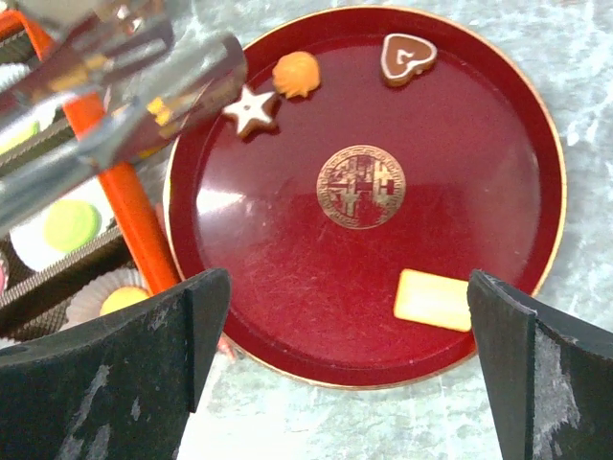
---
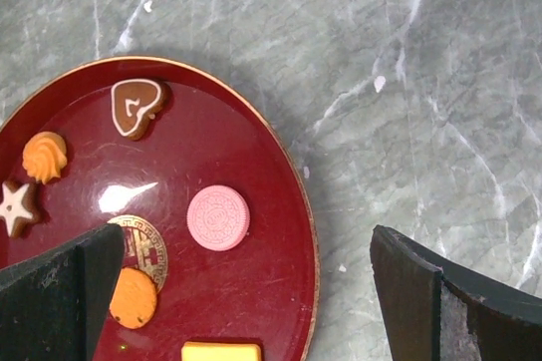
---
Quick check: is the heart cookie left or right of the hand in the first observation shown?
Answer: right
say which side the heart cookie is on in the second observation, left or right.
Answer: left
